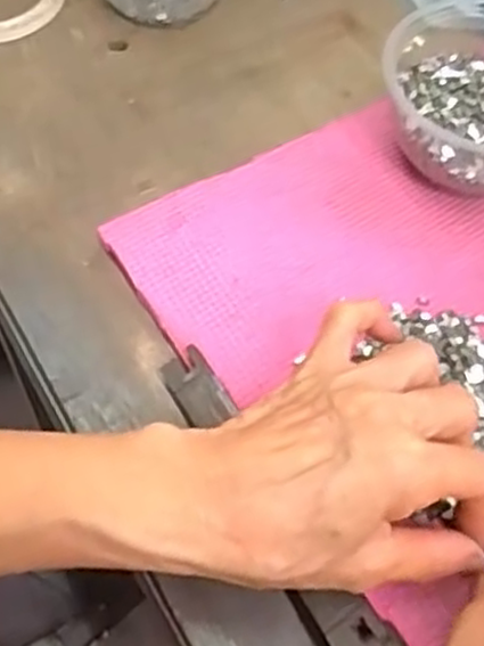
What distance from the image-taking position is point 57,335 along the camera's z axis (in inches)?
15.73

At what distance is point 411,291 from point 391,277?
1.2cm

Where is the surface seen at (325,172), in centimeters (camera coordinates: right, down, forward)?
(4.7, -8.5, 44.3)

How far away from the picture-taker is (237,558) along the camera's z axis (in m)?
0.288

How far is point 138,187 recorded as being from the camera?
0.451 meters

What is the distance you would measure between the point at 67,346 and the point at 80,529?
125 millimetres

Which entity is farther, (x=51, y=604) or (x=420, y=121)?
(x=51, y=604)

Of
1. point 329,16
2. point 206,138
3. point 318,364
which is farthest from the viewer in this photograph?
point 329,16

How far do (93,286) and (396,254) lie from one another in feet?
0.523

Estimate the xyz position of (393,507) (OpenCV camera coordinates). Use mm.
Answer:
(53, 64, 289)

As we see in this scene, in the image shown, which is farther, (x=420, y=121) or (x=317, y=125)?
(x=317, y=125)

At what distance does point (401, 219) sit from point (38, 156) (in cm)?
21.0

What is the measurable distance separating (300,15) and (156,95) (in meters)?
0.121

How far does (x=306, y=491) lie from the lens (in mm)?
285

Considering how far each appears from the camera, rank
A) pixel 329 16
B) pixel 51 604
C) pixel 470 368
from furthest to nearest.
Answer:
1. pixel 51 604
2. pixel 329 16
3. pixel 470 368

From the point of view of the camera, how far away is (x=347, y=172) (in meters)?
0.446

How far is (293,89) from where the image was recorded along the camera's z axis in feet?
1.581

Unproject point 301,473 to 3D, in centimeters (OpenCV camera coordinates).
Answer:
(2.1, 5.2, 28.9)

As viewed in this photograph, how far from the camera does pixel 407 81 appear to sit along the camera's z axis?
43.2 centimetres

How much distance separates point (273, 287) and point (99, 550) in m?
0.163

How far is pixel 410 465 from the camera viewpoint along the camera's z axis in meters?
0.286

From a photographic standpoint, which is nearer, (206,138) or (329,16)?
(206,138)

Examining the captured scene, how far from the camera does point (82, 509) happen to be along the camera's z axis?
29.1cm
